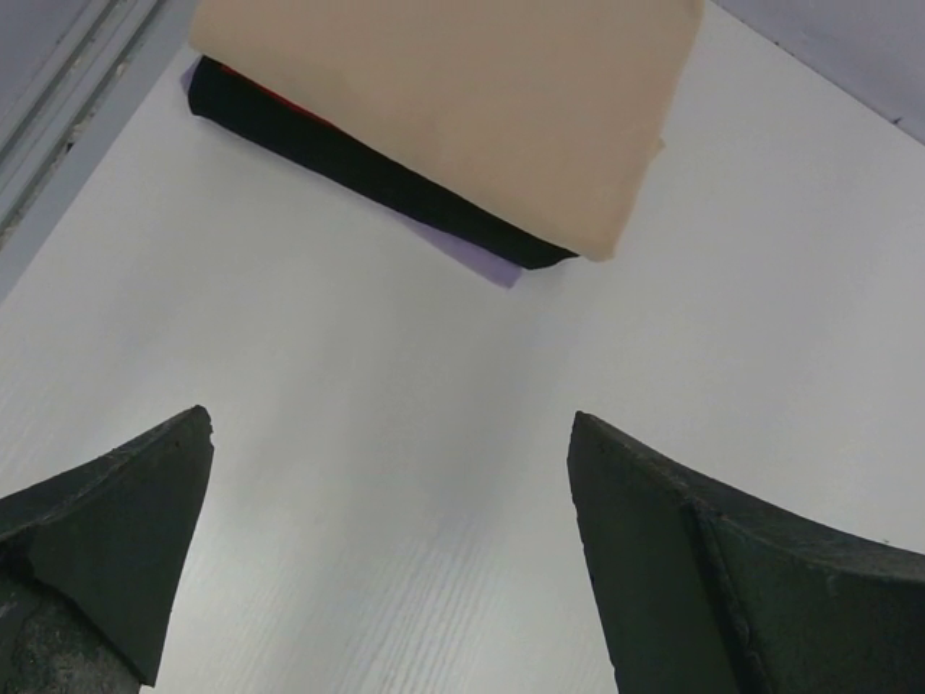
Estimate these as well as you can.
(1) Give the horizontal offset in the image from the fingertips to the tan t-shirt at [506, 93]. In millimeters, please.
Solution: right 61
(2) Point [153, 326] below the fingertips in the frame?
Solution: no
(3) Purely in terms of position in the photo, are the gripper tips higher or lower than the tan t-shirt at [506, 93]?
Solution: lower
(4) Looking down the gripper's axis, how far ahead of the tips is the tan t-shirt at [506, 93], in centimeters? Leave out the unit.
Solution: 23.3
